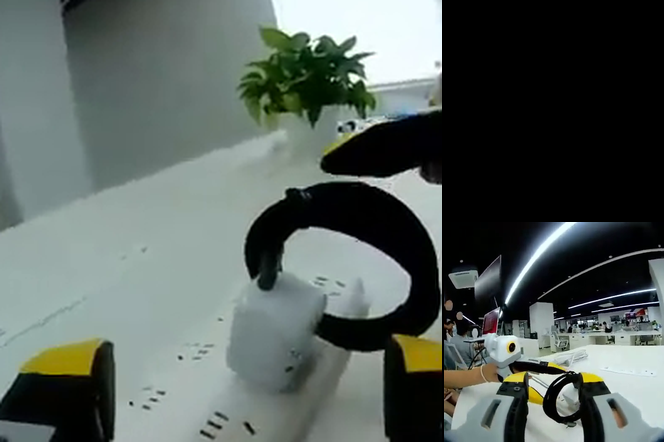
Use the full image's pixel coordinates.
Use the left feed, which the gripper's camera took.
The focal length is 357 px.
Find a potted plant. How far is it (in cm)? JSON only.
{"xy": [306, 76], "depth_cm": 85.6}
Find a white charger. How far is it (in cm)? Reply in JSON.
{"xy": [274, 337], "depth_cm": 14.3}
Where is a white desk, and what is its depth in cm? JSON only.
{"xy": [108, 242], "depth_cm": 53.7}
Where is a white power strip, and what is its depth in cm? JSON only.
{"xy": [224, 437], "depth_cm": 12.7}
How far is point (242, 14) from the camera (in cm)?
248.3
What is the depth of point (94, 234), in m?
0.593
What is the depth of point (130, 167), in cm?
349.4
